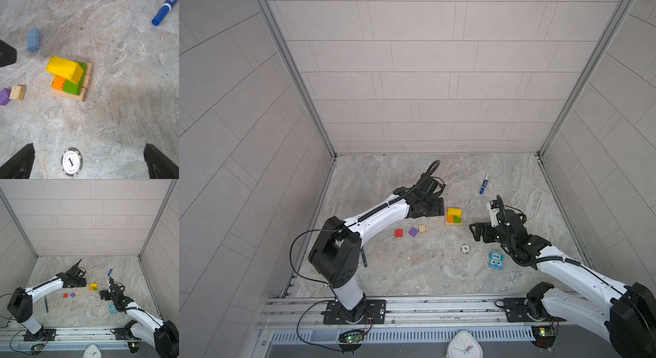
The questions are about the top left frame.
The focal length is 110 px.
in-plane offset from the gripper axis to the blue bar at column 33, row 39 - 0.146 m to the left and 0.056 m up
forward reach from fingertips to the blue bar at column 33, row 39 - 0.270 m
